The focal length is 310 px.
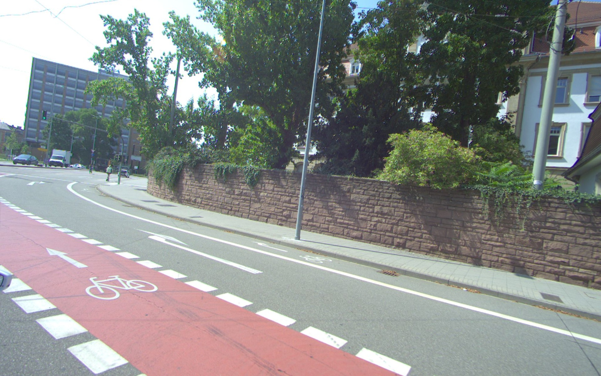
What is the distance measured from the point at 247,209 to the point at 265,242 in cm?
547

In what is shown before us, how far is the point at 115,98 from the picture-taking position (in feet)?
94.1

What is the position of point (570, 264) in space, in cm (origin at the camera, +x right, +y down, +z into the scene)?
(739, 179, 848)

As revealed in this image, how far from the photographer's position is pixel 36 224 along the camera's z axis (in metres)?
7.34

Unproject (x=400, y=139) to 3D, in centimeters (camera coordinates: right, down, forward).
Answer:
(349, -194, 1099)

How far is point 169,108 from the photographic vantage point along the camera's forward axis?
108ft

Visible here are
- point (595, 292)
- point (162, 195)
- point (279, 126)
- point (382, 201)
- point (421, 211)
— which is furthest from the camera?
point (162, 195)

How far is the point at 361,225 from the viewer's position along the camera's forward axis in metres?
11.8

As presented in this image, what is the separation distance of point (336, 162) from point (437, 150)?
462 cm

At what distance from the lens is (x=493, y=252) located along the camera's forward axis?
374 inches

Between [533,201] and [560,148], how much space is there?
916 inches

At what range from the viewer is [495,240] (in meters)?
9.48

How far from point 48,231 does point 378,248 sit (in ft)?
29.4

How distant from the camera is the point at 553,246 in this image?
8700 mm

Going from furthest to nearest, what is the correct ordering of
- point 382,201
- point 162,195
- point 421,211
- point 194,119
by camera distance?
point 194,119 > point 162,195 > point 382,201 > point 421,211

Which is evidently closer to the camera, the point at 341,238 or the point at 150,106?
the point at 341,238

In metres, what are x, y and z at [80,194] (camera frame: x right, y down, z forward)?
(-12.42, -0.10, 17.36)

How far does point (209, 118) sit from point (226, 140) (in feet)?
8.93

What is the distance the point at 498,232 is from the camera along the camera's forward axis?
30.9 ft

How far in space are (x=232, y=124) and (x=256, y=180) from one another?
21.1m

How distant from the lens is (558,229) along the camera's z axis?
28.4 feet

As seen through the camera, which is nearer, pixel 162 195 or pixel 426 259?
pixel 426 259

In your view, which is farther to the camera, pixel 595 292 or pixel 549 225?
pixel 549 225
